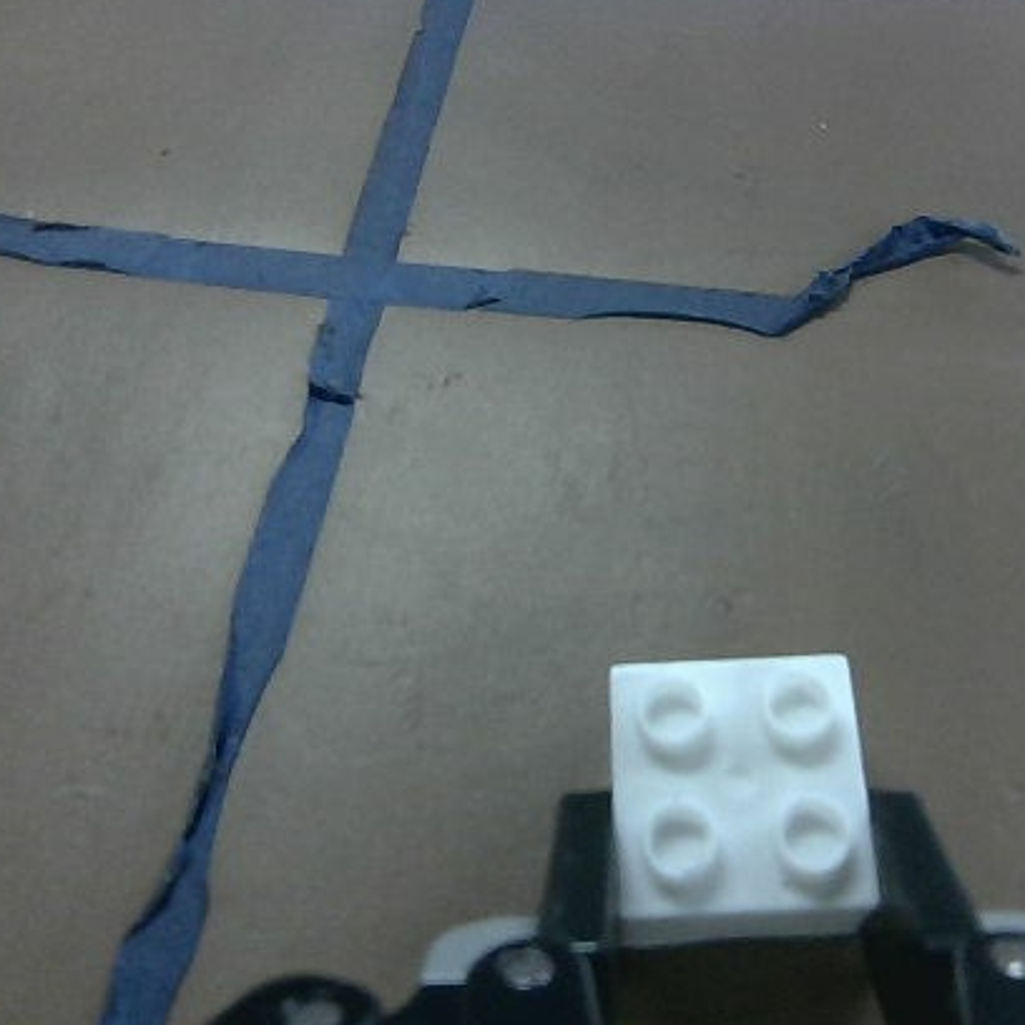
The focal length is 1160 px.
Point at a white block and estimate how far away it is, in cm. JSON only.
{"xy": [739, 780], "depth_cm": 14.2}
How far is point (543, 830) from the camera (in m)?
0.16
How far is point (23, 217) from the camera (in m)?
0.22
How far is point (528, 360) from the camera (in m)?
0.20
